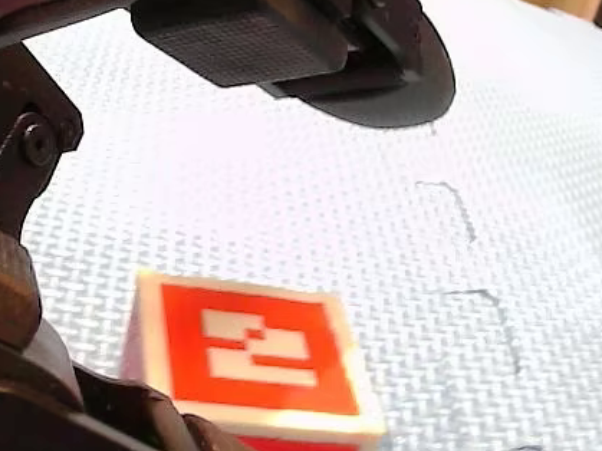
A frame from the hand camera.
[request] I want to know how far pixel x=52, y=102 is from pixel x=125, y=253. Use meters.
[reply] 0.083m
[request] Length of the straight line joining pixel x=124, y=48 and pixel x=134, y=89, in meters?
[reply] 0.033m
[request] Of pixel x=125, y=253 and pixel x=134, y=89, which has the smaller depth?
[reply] pixel x=125, y=253
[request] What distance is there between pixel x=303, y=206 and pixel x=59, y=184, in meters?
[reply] 0.063m
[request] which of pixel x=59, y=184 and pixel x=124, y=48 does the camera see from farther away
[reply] pixel x=124, y=48
